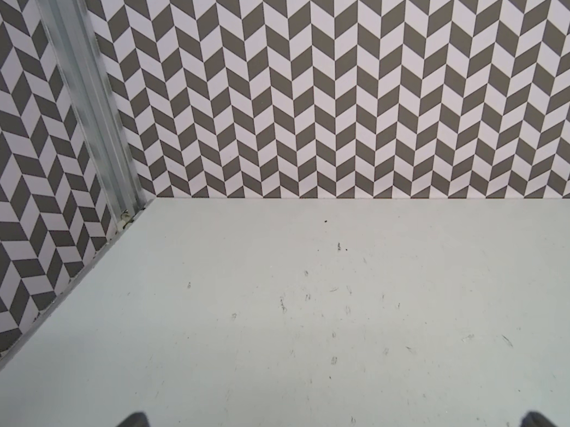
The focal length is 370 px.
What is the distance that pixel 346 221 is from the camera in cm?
42.1

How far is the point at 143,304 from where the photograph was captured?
0.339 m

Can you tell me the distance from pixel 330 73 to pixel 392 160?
129 mm

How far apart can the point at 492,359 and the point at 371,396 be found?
9.5cm

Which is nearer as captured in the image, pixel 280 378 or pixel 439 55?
pixel 280 378

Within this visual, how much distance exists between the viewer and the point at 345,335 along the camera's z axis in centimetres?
28.3

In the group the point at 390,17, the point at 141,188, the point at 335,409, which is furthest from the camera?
the point at 141,188

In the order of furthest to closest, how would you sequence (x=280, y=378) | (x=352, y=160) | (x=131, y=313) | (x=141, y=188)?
(x=141, y=188)
(x=352, y=160)
(x=131, y=313)
(x=280, y=378)

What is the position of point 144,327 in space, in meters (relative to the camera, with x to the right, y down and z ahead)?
(-0.112, 0.089, 0.314)

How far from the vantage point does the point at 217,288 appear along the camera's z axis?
13.63 inches

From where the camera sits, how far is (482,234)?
376mm

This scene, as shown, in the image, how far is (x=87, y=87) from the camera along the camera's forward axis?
446 mm

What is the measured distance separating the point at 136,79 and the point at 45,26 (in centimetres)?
9.6

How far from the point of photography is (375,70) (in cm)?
42.2

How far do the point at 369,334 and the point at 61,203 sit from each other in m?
0.354

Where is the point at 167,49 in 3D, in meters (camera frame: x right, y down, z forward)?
(-0.133, -0.179, 0.452)

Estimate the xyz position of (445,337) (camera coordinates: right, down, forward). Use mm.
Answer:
(126, 90, 272)

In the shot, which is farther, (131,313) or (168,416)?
(131,313)

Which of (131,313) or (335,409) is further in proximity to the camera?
(131,313)

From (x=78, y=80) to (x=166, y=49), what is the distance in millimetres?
101

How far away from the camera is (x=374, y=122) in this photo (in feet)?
1.477

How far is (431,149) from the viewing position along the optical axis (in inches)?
17.81

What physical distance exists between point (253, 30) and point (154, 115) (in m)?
0.165
